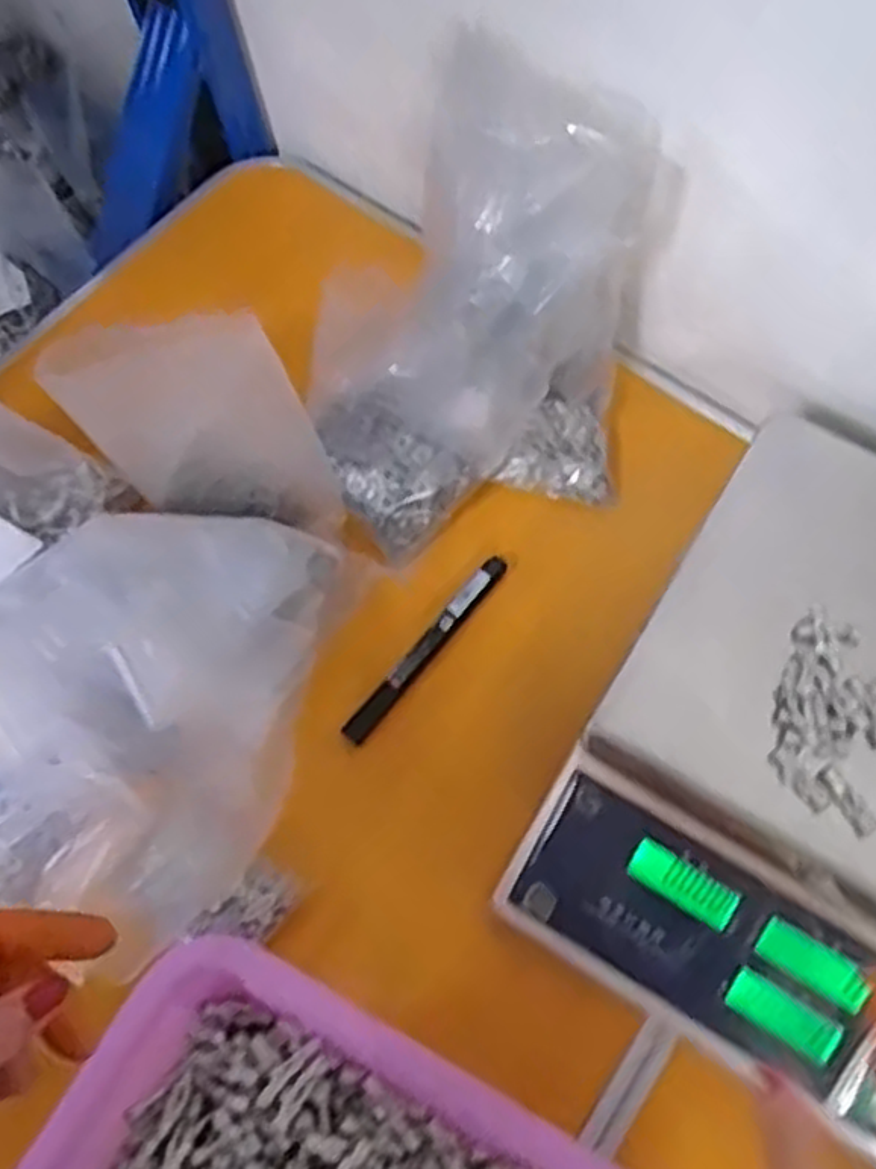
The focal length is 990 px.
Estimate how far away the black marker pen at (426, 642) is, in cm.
59.7
